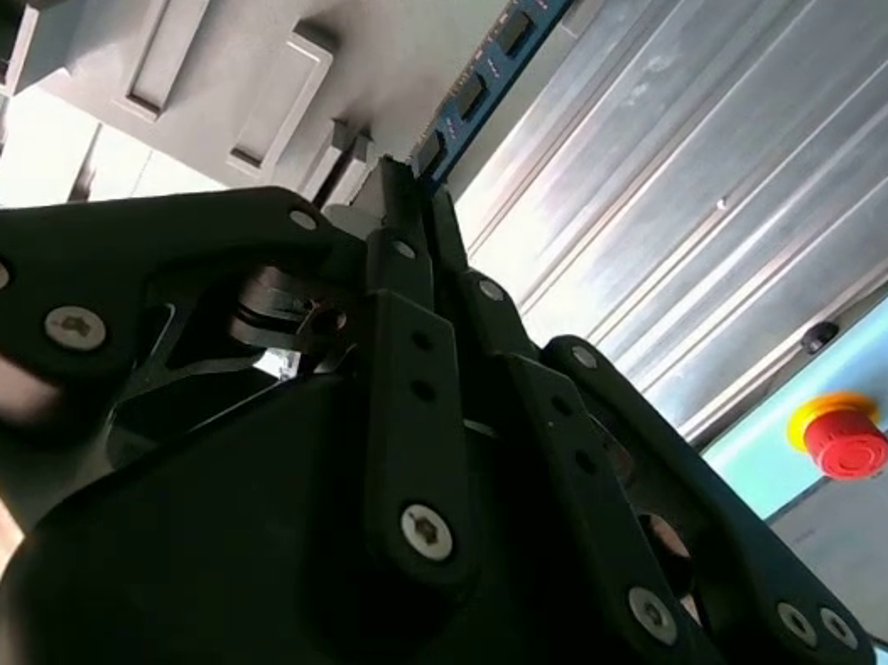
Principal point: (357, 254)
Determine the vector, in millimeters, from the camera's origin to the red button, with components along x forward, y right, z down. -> 275, 203, 79
